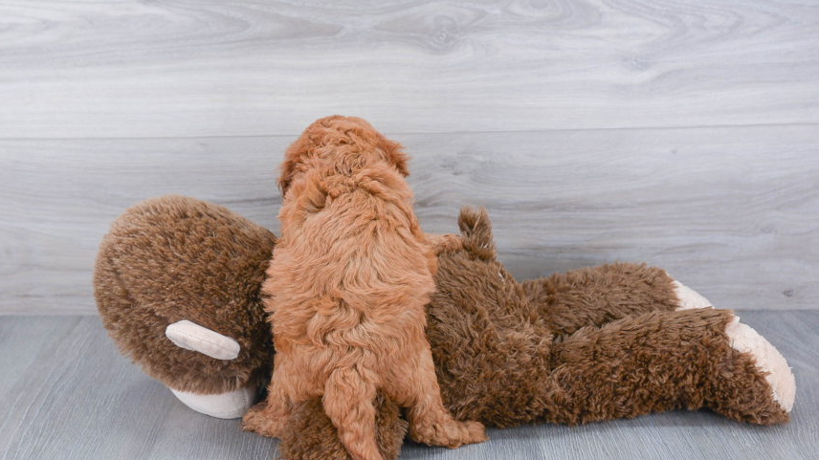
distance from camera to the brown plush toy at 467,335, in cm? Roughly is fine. I'd say 66 centimetres.
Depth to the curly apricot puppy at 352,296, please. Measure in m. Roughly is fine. The depth is 0.58 metres.
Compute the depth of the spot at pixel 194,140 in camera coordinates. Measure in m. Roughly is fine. Somewhere near 0.80 metres.
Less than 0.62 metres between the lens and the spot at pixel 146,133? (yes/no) no
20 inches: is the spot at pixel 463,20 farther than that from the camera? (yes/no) yes
